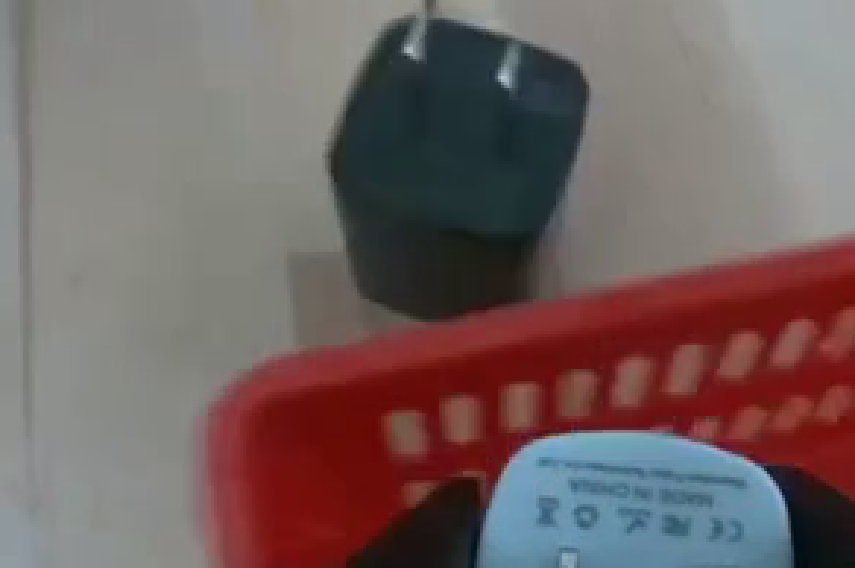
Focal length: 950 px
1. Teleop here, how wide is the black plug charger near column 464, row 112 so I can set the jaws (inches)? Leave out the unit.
1.3
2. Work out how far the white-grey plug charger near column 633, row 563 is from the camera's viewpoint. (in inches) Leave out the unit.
3.5
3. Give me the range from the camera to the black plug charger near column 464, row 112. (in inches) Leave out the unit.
5.1
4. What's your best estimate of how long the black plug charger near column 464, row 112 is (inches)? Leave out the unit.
1.9
